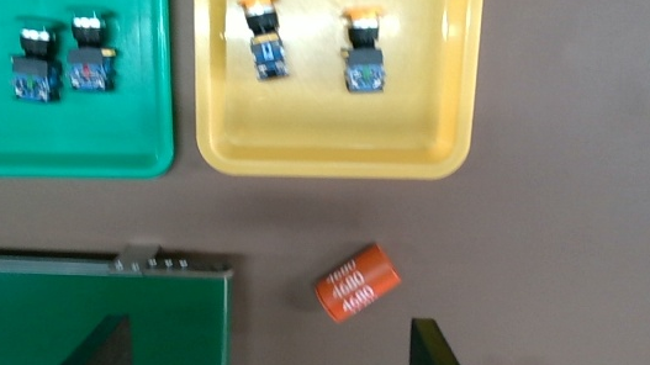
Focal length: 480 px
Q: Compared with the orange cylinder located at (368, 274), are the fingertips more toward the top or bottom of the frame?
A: The fingertips are closer to the bottom edge than the orange cylinder located at (368, 274).
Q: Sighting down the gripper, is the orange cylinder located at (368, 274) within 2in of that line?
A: no
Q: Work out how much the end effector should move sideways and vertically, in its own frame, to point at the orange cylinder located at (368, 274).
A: To center the orange cylinder located at (368, 274) on the tool axis, the gripper moves 0.076m to the right and 0.096m down.
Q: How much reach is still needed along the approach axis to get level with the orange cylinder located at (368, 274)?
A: Along where the gripper points, the separation between its tips and the orange cylinder located at (368, 274) is 0.309m.
